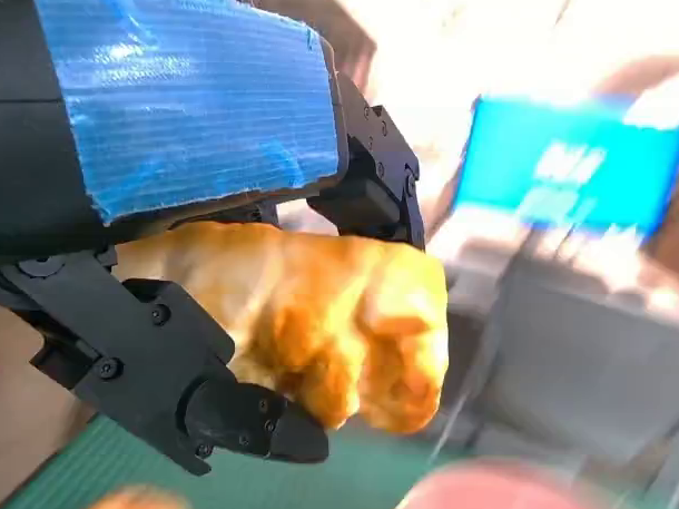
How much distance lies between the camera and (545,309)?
1.027 metres

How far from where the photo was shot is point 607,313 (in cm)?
95.9

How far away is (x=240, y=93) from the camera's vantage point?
0.229 ft

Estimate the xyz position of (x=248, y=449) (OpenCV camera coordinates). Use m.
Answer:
(-0.022, 0.047, 0.104)

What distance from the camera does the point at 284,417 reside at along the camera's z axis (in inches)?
4.36

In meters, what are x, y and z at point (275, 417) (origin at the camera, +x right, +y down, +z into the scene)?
(-0.016, 0.041, 0.109)

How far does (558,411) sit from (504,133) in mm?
767

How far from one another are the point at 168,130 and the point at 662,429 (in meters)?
1.219

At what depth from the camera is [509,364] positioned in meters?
1.108

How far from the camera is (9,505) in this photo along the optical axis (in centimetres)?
30.3

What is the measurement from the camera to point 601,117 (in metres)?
1.222

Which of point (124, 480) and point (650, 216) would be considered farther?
point (650, 216)

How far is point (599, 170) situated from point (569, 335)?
1.768 ft

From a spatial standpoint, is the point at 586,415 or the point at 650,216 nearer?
the point at 586,415

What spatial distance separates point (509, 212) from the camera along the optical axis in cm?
132.3

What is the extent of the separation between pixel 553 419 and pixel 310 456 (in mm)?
1135

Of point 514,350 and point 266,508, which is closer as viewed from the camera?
point 266,508
